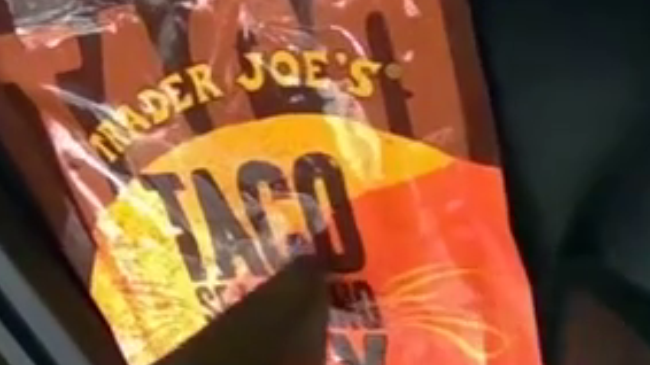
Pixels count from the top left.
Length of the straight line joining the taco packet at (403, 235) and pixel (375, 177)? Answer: 1.0cm
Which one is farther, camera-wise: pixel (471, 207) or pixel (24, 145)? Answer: pixel (24, 145)
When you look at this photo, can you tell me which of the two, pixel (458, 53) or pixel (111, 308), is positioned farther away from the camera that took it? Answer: pixel (111, 308)
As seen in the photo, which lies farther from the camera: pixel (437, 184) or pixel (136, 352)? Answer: pixel (136, 352)
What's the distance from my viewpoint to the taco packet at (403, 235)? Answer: 10.8cm
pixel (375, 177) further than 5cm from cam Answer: yes
